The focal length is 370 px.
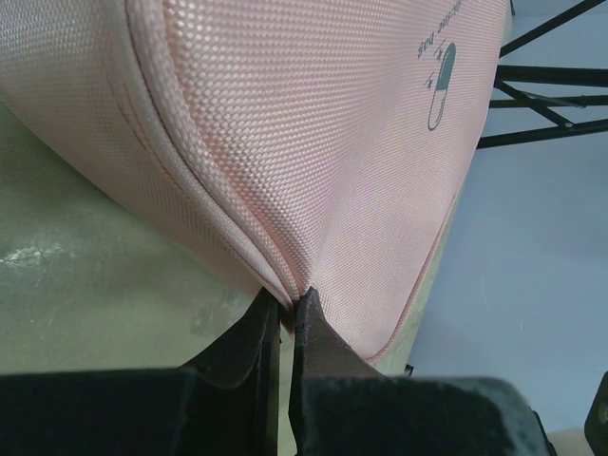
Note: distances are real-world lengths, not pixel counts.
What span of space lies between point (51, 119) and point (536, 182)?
0.754 m

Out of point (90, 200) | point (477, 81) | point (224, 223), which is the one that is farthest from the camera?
point (477, 81)

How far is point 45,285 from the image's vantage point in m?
0.152

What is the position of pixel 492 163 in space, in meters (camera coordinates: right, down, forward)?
(0.353, -0.130, 0.712)

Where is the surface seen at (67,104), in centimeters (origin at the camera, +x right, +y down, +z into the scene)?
(-6.2, -3.3, 9.4)

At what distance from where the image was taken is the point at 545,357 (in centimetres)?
64.9

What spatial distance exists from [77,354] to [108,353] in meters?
0.016

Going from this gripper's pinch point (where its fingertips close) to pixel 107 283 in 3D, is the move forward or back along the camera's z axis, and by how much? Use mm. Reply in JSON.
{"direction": "forward", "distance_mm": 27}

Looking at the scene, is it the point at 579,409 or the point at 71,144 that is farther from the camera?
the point at 579,409

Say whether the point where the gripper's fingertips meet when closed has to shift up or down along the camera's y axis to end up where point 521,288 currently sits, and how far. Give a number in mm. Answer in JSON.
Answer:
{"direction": "down", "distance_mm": 81}

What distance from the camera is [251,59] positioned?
0.277 ft

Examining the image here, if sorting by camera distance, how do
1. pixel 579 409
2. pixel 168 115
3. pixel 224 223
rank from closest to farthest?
1. pixel 168 115
2. pixel 224 223
3. pixel 579 409

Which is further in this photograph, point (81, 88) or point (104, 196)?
point (104, 196)

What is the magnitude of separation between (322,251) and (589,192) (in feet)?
2.285

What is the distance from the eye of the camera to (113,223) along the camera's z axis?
16.9cm

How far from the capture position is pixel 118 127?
8.7cm

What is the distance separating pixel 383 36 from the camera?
123 mm

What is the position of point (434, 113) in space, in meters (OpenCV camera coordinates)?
(0.061, -0.058, 0.182)

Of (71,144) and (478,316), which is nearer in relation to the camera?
(71,144)

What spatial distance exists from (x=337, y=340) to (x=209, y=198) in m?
0.047

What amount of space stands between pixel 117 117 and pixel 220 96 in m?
0.025

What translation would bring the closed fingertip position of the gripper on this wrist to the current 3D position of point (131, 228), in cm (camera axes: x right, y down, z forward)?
(-7.8, -2.6, 2.9)

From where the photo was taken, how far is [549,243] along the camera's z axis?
2.153ft

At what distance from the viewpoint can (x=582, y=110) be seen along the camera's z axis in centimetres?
48.0

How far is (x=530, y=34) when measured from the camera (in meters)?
0.434

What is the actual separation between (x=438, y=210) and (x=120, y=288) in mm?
181

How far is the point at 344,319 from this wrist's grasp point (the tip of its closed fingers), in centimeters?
3.3
